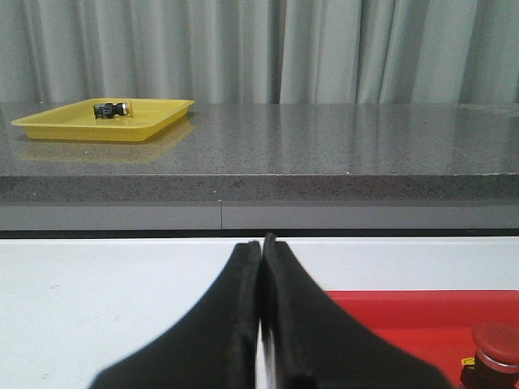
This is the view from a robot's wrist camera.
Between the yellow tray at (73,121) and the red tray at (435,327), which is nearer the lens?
red tray
